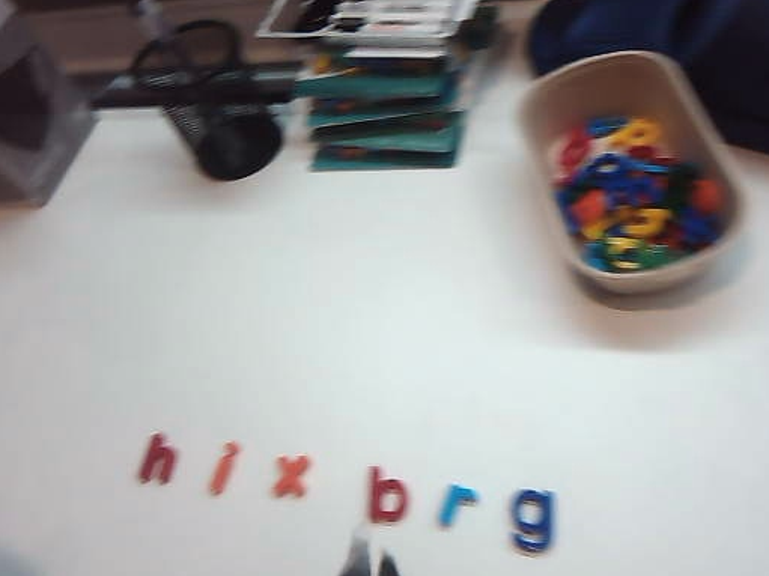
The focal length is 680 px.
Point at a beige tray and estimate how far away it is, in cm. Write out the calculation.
Location: (714, 254)
Edge pixels: (551, 196), (720, 142)
Apparent size = sqrt((720 - 551)**2 + (196 - 142)**2) = 177 px
True size ~ 11.1 cm
Depth = focal length * true size / apparent size = 680 * 11.1 / 177 = 42.6 cm
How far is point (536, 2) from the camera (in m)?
0.65
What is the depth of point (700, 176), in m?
0.45
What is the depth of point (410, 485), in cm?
40.1
